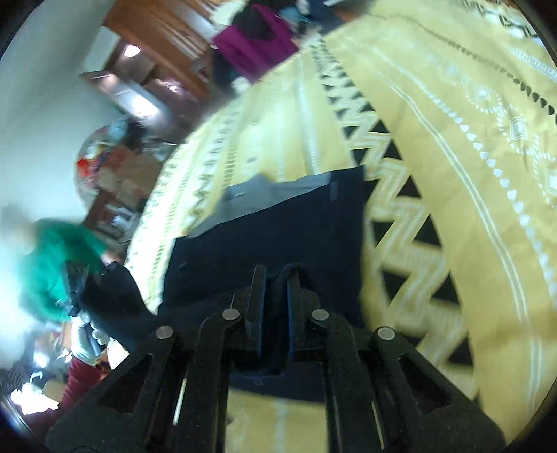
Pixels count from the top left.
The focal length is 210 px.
What's the range from the camera to the bedspread @ (453, 157)?

19.8 cm.

Guess how far the point at (347, 190) is from the lens.

28.9 cm.

The point at (238, 83) and the point at (328, 106): which of them is farther from the lens?

The point at (238, 83).

Find how much deeper the point at (258, 171) is than the point at (402, 152) in this image.

23.2 cm.

How much extra distance from the camera does the point at (389, 119) have compared with the point at (269, 401)?

9.5 cm.

